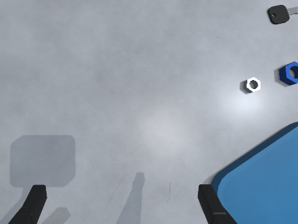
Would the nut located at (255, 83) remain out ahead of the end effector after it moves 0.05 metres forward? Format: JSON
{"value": true}
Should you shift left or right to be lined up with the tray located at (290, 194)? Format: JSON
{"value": "right"}
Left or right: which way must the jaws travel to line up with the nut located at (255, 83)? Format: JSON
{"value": "right"}
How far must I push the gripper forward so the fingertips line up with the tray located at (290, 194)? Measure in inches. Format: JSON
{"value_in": 3.1}
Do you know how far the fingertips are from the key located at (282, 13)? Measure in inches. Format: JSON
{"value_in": 9.9}
